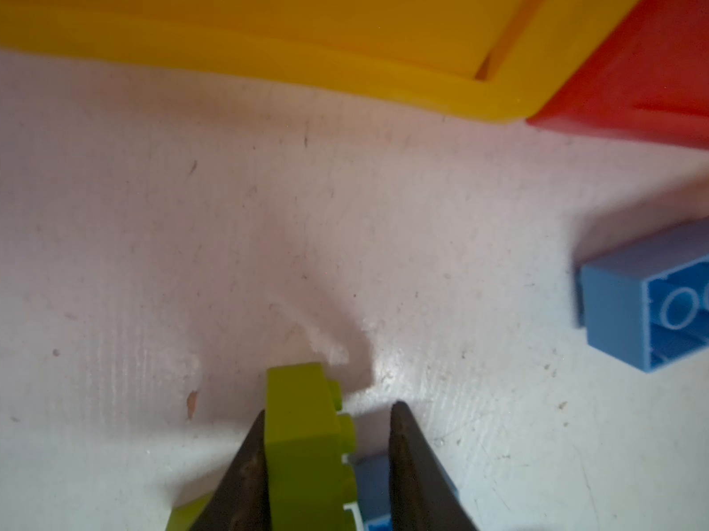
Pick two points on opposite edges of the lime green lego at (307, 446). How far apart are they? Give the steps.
Physical size ≈ 2.4 cm
Edges: (265, 448), (355, 445)
Apparent size = sqrt((355 - 265)^2 + (448 - 445)^2) = 90 px
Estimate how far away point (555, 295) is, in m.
0.112
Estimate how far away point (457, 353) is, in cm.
11.2
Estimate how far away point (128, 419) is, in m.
0.099
